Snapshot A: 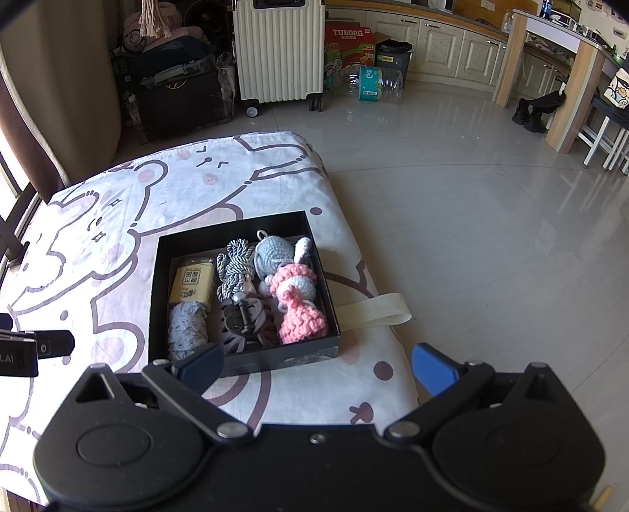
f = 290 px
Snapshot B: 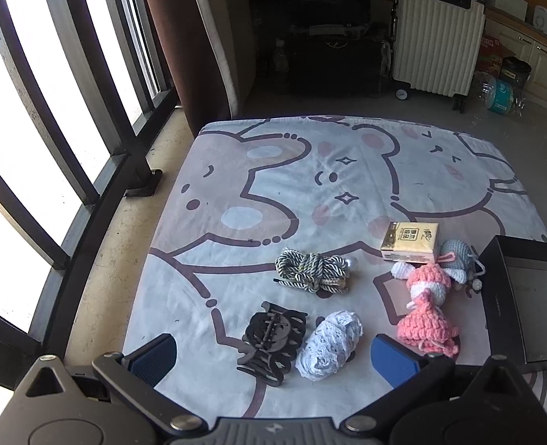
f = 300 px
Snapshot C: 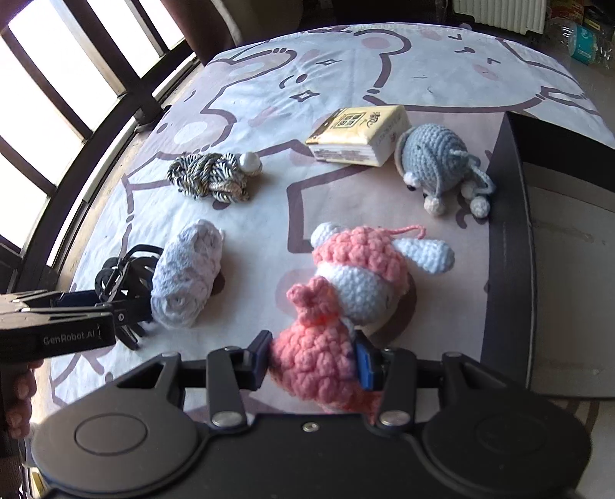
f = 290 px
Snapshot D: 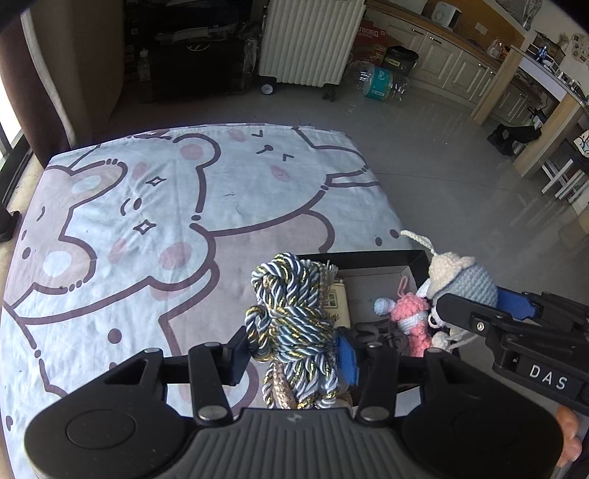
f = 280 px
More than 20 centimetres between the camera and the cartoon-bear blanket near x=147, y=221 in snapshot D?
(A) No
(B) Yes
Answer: (B)
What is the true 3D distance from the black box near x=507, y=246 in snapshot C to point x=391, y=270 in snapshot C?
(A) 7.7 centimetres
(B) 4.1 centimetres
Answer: (A)
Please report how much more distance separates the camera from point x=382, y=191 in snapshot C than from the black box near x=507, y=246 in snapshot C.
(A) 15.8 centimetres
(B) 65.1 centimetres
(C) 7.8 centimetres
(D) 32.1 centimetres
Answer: (C)
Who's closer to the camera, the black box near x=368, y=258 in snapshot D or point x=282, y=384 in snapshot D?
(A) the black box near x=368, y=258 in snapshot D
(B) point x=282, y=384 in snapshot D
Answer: (B)
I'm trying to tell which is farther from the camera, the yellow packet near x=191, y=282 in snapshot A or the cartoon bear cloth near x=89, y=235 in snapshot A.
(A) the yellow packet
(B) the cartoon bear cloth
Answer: (B)
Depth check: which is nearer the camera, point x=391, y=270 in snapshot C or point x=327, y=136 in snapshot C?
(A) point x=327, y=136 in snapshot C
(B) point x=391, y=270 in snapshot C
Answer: (B)
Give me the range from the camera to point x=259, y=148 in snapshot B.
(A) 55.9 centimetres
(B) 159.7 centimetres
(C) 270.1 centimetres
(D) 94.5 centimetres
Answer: (A)
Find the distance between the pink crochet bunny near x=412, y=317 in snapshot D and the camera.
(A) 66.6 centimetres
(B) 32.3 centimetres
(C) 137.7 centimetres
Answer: (B)
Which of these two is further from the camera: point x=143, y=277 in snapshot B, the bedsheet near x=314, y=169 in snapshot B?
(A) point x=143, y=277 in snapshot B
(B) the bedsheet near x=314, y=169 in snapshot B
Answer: (B)
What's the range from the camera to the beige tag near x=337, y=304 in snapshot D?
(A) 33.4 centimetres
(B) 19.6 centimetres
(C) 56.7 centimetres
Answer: (A)
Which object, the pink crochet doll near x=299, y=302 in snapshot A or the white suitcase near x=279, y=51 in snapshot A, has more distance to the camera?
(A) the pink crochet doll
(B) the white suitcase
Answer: (B)
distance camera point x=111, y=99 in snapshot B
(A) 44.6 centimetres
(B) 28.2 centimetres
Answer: (A)
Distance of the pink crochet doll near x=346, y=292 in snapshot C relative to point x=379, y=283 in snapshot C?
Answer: 1.5 centimetres
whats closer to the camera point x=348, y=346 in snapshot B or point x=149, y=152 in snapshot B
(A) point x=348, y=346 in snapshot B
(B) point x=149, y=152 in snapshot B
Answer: (A)
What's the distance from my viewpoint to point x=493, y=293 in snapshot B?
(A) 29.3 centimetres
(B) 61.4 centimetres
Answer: (A)
